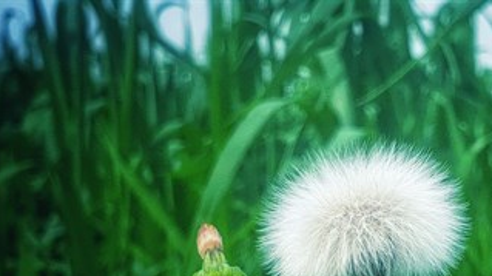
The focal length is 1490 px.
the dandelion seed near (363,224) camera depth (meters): 0.217
